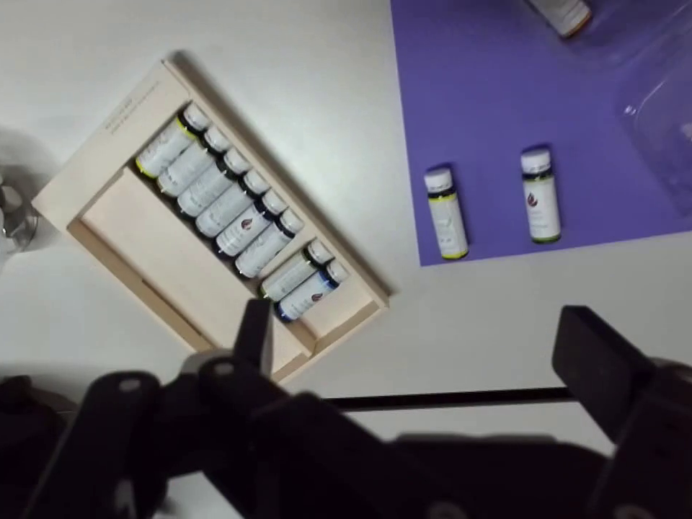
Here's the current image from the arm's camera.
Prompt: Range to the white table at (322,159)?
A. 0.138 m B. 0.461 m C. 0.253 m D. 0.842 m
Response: B.

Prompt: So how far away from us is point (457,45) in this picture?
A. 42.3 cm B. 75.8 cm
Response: A.

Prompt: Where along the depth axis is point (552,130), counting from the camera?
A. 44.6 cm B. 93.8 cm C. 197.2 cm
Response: A.

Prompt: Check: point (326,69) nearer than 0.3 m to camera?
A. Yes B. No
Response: B.

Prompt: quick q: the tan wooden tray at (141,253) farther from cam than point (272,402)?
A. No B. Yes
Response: B.

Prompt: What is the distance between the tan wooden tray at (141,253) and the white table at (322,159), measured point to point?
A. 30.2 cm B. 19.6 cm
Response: B.

